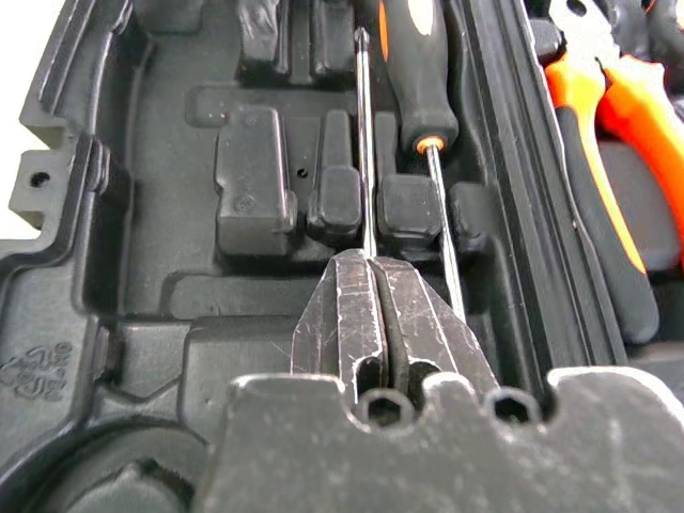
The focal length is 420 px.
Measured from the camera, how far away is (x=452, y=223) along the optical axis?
0.132m

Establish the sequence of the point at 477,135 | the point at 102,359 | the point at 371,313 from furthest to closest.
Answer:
the point at 477,135 → the point at 102,359 → the point at 371,313

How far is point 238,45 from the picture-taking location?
6.55 inches

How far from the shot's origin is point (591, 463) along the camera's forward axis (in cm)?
4.2

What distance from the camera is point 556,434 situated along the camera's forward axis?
1.78 inches

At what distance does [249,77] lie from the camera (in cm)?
15.7

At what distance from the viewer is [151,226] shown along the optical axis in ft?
0.448

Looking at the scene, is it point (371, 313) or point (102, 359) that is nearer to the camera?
point (371, 313)

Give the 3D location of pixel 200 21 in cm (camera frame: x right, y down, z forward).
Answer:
(-5.4, -9.2, 16.9)

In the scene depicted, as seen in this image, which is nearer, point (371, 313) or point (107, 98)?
point (371, 313)

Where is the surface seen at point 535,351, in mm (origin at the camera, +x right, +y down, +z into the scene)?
(56, 28, 118)

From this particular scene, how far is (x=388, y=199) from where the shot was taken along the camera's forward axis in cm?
12.7

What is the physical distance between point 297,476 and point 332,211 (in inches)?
3.54

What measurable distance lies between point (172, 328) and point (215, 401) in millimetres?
26

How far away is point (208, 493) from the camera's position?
0.133 feet

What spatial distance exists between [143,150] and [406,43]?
10.1 cm

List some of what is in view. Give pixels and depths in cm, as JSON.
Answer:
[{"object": "thin screwdriver shank", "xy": [364, 138], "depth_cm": 14.3}]
